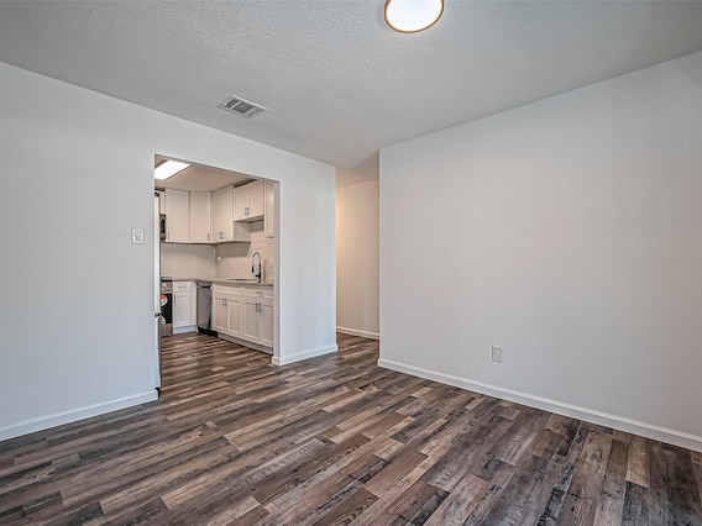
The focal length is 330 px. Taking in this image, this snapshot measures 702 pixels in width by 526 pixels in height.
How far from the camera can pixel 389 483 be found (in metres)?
1.82

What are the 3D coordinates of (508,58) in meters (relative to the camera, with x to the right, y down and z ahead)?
(1.05, -1.36, 2.22)

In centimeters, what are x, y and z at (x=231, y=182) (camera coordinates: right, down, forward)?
(-199, -135, 544)

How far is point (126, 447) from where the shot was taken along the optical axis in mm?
2141

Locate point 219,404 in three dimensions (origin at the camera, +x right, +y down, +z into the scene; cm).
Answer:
(-113, 121, 281)

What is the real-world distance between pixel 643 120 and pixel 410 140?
6.33ft

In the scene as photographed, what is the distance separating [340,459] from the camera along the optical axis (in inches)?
79.9

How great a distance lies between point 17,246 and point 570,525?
368 centimetres

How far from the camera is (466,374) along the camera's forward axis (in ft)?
10.6

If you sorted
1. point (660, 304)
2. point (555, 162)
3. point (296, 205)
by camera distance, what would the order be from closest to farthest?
point (660, 304) < point (555, 162) < point (296, 205)

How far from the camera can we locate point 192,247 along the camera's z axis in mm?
6399

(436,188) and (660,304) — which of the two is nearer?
(660,304)

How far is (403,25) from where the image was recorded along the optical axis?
1.81 meters

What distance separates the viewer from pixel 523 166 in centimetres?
291

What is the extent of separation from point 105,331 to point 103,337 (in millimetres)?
50

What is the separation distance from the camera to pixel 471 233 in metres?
3.21

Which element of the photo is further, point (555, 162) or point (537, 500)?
point (555, 162)

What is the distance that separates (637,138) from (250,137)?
3357 millimetres

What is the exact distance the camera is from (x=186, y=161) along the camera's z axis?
3.11 m

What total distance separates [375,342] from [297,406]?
2.52 meters

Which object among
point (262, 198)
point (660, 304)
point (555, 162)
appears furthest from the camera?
point (262, 198)

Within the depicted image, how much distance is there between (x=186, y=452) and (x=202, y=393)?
1.01m
